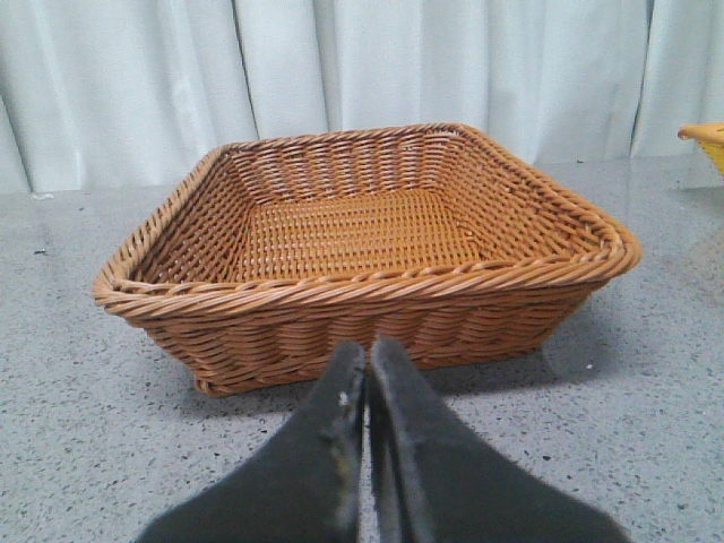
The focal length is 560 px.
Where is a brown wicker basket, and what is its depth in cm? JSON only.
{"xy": [415, 234], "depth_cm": 41.6}
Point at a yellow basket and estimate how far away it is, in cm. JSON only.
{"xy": [697, 130], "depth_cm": 46.2}
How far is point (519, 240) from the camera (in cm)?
33.9
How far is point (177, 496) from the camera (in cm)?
21.4
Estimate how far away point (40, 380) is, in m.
0.292
